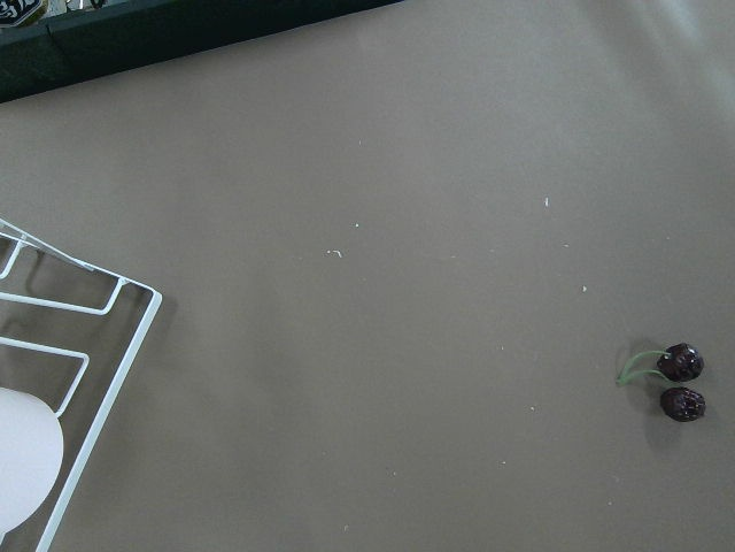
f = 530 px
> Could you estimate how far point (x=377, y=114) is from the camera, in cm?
Somewhere near 42.1 cm.
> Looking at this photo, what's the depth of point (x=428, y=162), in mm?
That's 413 mm.
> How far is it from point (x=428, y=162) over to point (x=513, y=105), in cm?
Looks like 8.7 cm.
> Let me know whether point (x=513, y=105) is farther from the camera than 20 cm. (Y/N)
Y
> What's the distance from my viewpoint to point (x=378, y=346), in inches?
Looks like 14.9 in.
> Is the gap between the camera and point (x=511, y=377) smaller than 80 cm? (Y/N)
Y
